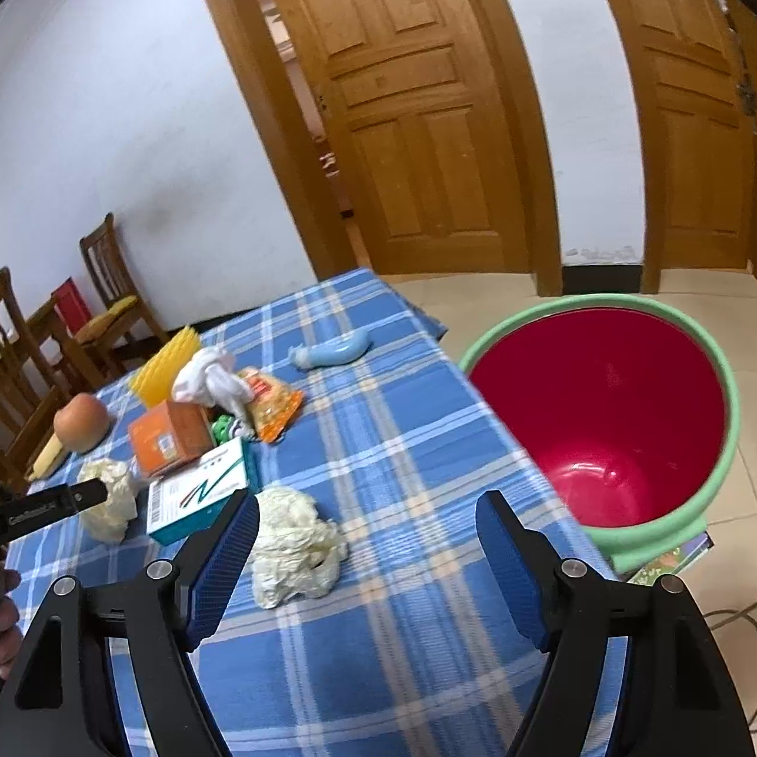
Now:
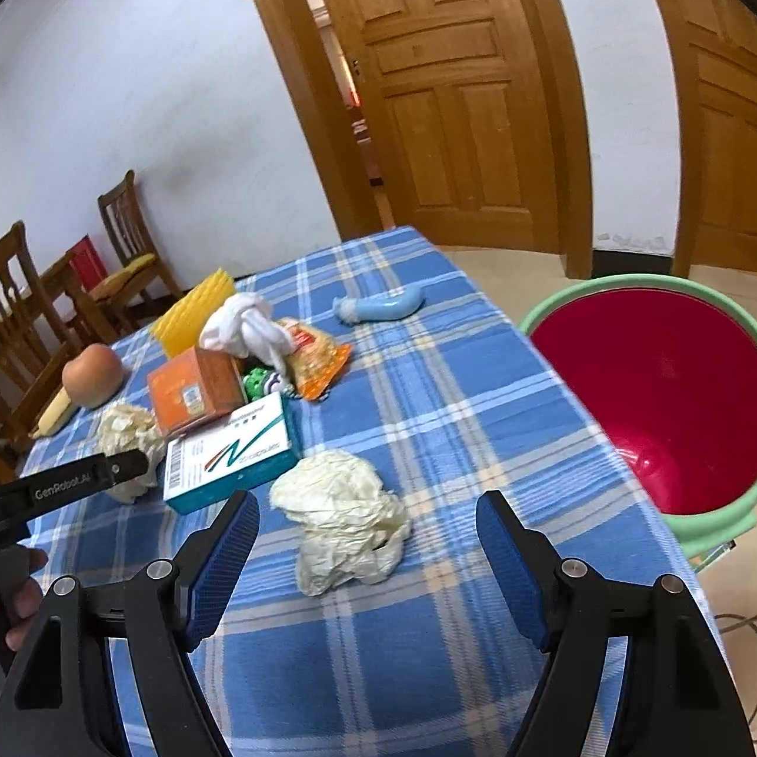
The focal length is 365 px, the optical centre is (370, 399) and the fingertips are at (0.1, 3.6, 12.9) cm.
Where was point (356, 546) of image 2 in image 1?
[294, 565]
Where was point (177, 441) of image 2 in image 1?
[156, 482]
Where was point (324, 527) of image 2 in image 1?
[267, 550]
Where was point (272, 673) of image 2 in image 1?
[234, 675]
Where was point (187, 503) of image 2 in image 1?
[167, 536]
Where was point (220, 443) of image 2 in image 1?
[192, 483]
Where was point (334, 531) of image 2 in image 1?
[275, 553]
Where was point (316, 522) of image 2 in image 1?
[260, 546]
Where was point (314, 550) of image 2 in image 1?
[262, 569]
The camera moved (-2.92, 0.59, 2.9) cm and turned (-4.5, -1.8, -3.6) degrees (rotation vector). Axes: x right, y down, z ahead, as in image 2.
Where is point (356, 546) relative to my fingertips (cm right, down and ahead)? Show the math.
Same point in image 1: (294, 565)
Lens distortion: too large to triangulate
Depth ≈ 13.0 cm
Right of the camera ≈ -0.5 cm
Down from the camera ≈ 5.5 cm
From the fingertips = (right, down, depth) - fingertips = (-0.5, 5.5, 13.0) - (0.1, 3.6, 12.9) = (-0.6, 1.9, 0.1) cm
Is that point where the fingertips would close? no
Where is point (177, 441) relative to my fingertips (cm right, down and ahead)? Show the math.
Same point in image 1: (156, 482)
Lens distortion: too large to triangulate
Depth ≈ 21.6 cm
Right of the camera ≈ -12.8 cm
Down from the camera ≈ 2.8 cm
From the fingertips = (right, down, depth) - fingertips = (-12.8, 2.8, 21.6) - (0.1, 3.6, 12.9) = (-12.9, -0.8, 8.7) cm
Is that point where the fingertips would close? no
